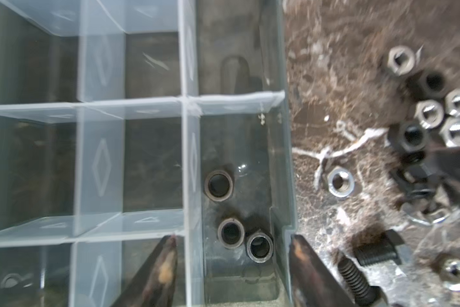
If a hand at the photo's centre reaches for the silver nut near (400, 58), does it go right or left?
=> Right.
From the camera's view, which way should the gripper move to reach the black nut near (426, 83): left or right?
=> Right.
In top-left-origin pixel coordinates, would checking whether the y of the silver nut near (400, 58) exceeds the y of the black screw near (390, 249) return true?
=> No.
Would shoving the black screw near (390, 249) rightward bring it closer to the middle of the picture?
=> No.
